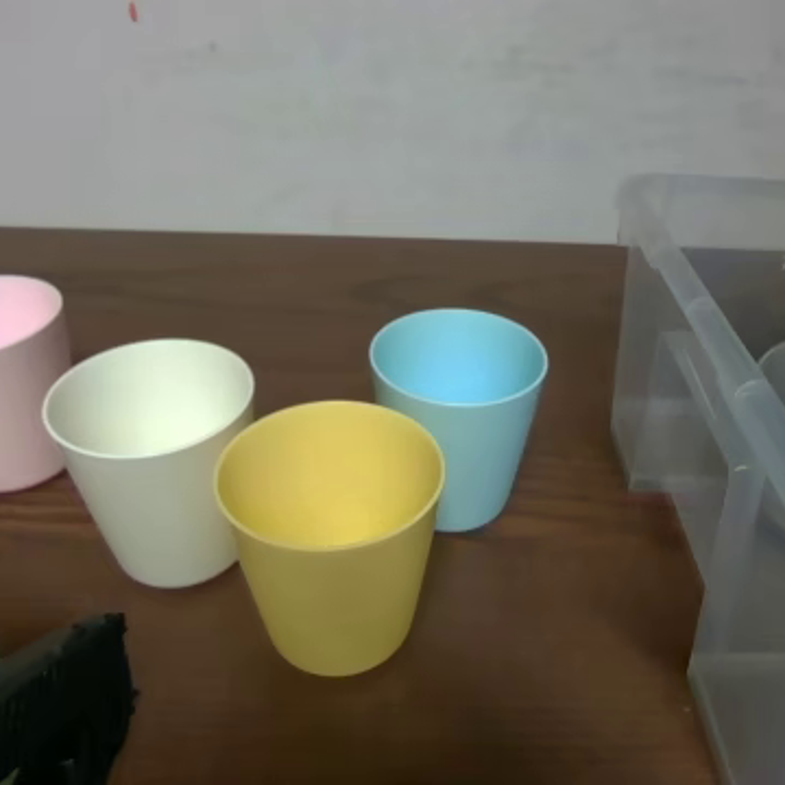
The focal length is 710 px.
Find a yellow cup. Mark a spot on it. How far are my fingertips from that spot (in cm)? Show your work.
Where the fingertips would meet: pixel (447, 644), depth ≈ 9.5 cm
Yellow cup: pixel (330, 472), depth ≈ 27.9 cm
Ahead = object depth - fingertip depth = 27.9 - 9.5 = 18.4 cm
Right of the fingertips ≈ -4.8 cm
Down from the fingertips ≈ -0.3 cm
Straight-line distance = √(ahead² + right² + down²) = √(18.4² + (-4.8)² + (-0.3)²) = 19.0 cm
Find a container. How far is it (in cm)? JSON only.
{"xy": [762, 258], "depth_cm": 36.0}
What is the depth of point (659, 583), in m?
0.32
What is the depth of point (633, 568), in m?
0.32
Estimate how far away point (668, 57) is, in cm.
52.8
